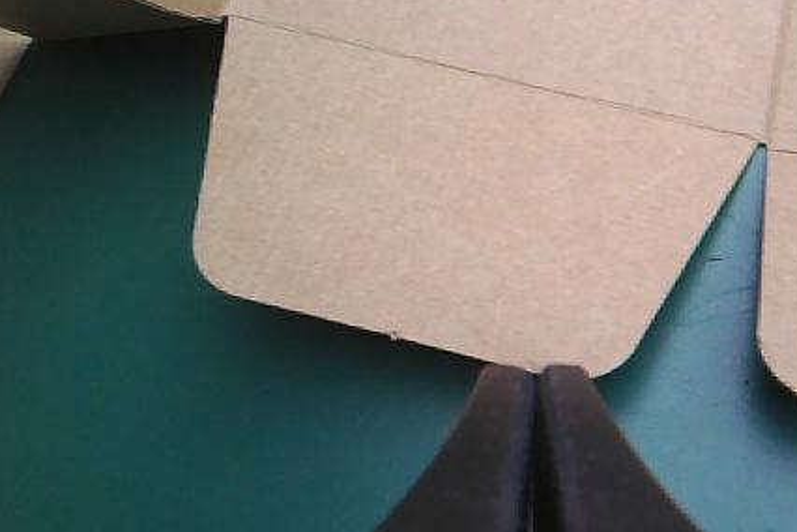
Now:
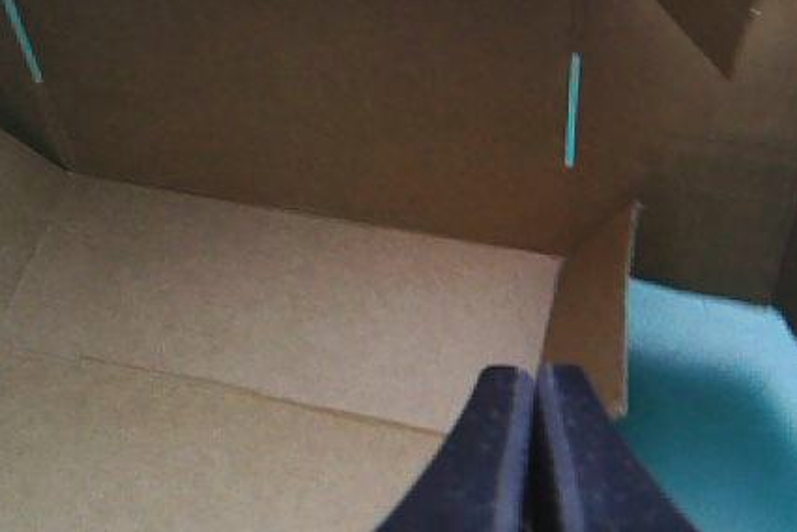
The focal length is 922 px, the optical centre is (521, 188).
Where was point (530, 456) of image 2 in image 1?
on the gripper
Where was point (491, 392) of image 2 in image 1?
on the gripper
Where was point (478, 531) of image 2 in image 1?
on the gripper
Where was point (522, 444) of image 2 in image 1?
on the gripper
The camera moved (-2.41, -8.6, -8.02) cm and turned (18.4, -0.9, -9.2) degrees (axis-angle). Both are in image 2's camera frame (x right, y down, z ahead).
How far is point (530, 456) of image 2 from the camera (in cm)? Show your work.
Same point in image 1: it moves with the camera, so can't triangulate
Depth by eye ~ 9.8 cm
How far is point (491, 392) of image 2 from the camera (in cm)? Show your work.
Same point in image 1: it moves with the camera, so can't triangulate
Depth by eye ~ 10.7 cm
